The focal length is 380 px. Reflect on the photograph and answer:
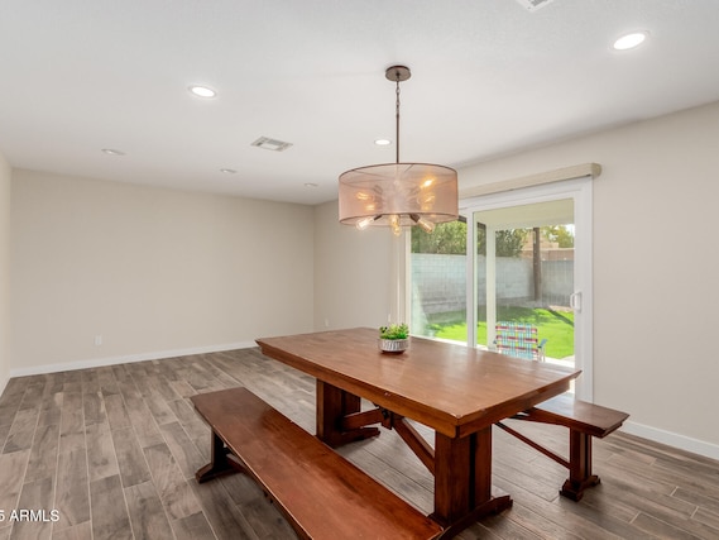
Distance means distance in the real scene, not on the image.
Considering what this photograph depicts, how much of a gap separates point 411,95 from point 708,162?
215 centimetres

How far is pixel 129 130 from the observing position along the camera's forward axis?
3.36 m

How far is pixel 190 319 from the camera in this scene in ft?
19.6

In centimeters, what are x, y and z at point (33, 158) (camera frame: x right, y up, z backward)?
(-352, 120, -429)

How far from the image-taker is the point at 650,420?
2887mm

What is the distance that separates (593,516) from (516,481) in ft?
1.49

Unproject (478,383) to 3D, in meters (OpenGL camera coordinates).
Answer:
(0.56, -0.53, -1.78)

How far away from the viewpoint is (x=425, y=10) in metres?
1.75

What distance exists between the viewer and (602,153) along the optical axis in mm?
3171

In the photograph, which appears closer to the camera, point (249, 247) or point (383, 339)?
point (383, 339)

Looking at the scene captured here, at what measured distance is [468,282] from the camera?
168 inches

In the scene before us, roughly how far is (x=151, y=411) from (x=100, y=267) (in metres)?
2.68

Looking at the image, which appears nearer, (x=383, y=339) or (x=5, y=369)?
(x=383, y=339)

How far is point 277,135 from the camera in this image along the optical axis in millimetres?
3460

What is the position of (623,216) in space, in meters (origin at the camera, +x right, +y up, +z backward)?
(2.15, 0.43, -3.04)

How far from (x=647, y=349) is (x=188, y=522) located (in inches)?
131

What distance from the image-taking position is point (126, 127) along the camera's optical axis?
3269mm

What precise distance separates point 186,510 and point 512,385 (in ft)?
6.12

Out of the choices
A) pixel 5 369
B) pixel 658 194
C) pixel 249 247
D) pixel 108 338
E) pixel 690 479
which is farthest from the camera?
pixel 249 247

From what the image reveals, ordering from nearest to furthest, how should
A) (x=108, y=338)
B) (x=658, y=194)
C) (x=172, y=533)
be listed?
(x=172, y=533)
(x=658, y=194)
(x=108, y=338)

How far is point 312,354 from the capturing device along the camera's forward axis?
2477mm

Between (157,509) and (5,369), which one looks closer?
(157,509)

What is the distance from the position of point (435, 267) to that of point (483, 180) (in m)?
1.29
